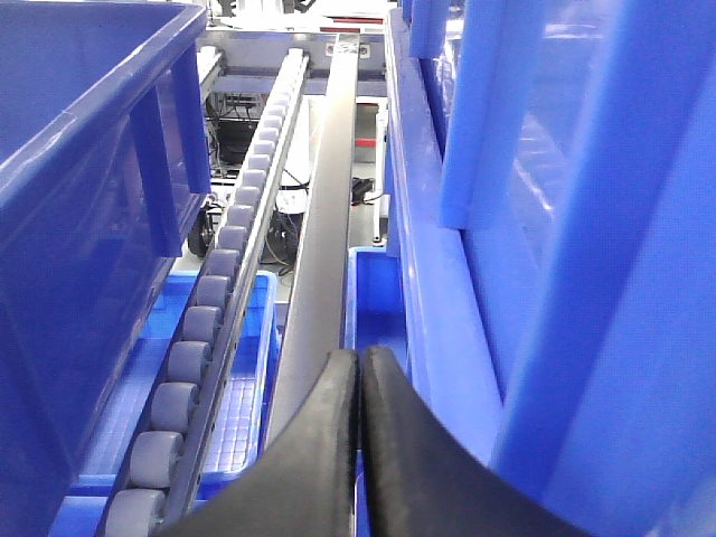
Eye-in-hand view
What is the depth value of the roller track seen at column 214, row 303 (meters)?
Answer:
roughly 0.436 m
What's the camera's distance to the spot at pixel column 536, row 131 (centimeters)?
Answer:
roughly 18.3 cm
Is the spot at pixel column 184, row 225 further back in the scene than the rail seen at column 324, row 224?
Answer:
no
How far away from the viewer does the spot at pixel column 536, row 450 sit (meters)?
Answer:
roughly 0.131 m
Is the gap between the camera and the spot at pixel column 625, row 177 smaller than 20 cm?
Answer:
yes
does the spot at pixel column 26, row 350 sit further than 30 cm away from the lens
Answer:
no
